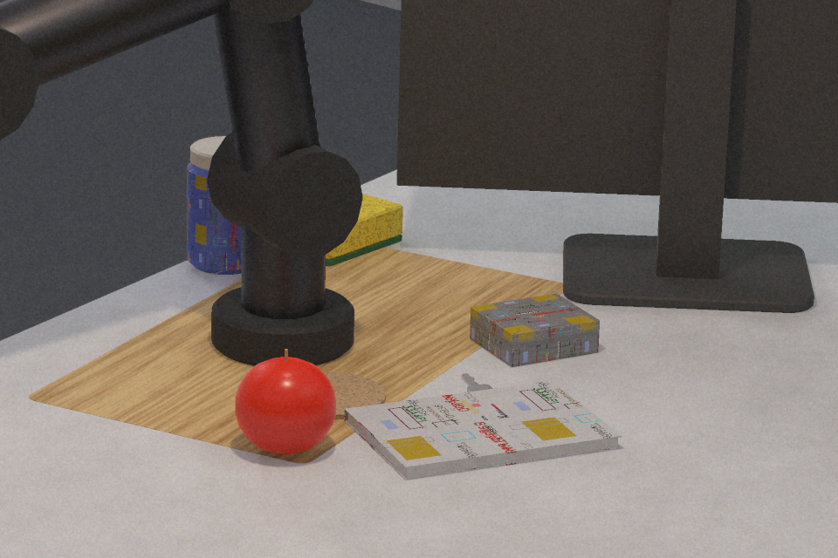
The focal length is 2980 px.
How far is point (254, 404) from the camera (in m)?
2.234
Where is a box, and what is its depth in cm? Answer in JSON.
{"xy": [534, 330], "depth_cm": 245.1}
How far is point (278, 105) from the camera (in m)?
2.376
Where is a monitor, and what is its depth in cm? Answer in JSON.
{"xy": [634, 129], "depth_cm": 262.6}
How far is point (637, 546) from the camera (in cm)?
212.7
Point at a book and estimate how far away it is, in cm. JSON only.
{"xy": [480, 430], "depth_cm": 229.4}
